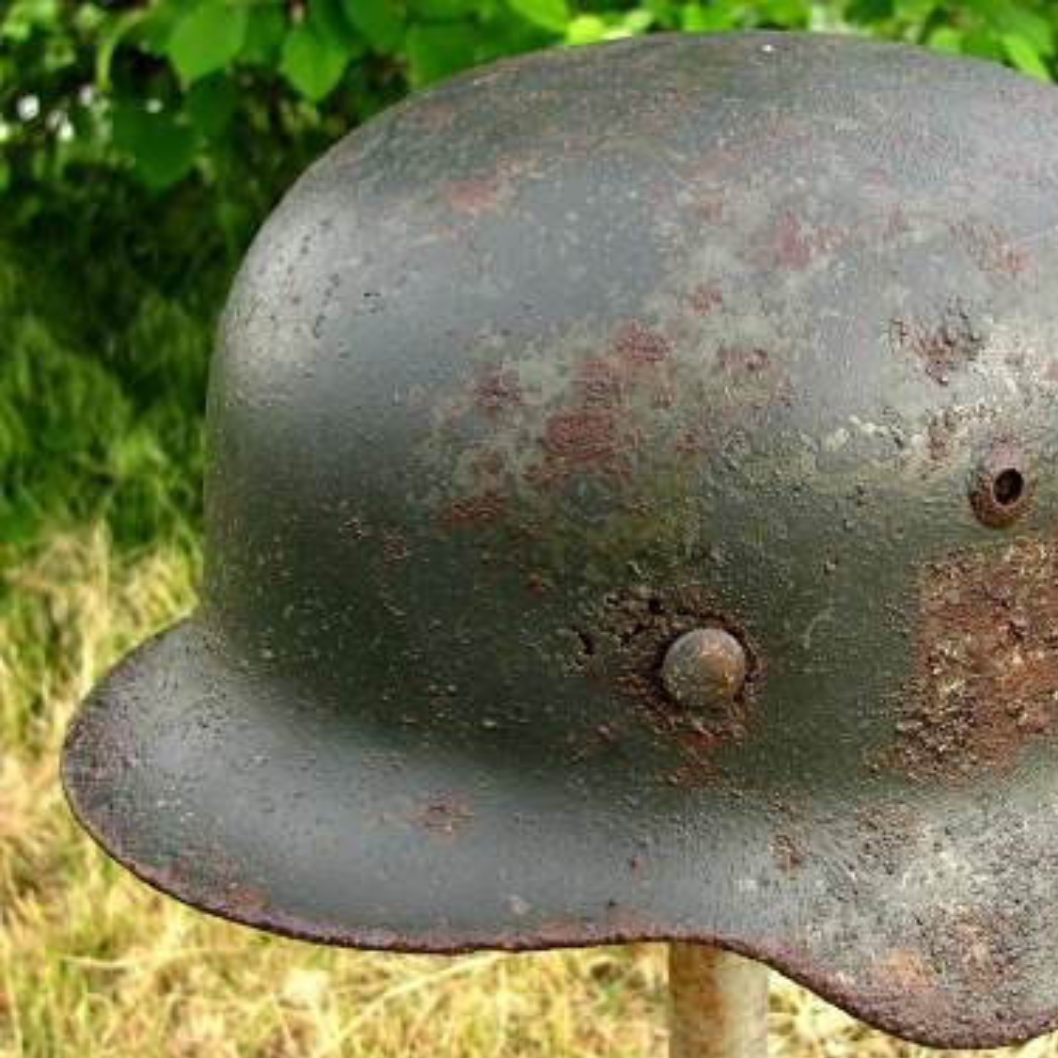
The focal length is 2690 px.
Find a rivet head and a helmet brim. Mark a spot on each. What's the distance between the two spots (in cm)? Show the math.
Rivet head: at (703, 667), depth ~ 59.2 cm
Helmet brim: at (706, 856), depth ~ 60.8 cm
Difference in the image plane ~ 4.3 cm
Depth difference = 60.8 - 59.2 = 1.6 cm
Total distance = sqrt(difference in the image plane**2 + depth difference**2) = sqrt(4.3**2 + 1.6**2) = 4.6 cm
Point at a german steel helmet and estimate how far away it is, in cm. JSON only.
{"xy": [726, 543], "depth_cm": 59.0}
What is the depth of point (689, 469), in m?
0.585
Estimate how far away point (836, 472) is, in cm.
58.8
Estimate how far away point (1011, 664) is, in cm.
61.6
